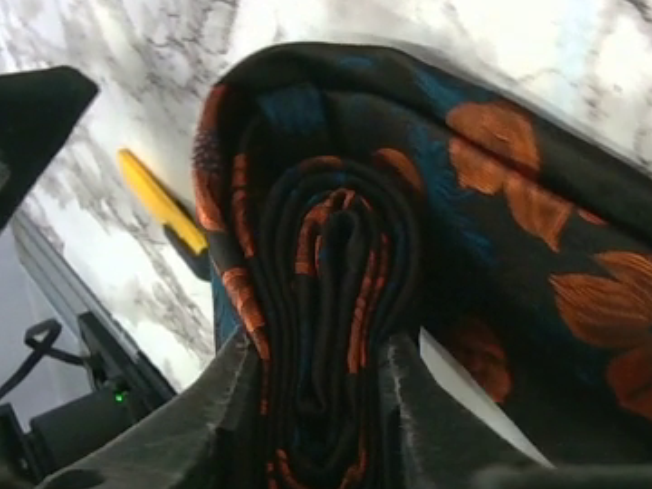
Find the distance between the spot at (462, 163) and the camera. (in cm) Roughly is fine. Roughly 14 cm
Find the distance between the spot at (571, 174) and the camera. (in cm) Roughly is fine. Roughly 13 cm
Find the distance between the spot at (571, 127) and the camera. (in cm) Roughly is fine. Roughly 13 cm
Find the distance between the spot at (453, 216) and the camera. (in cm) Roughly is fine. Roughly 15 cm
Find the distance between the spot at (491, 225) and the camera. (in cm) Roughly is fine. Roughly 14 cm
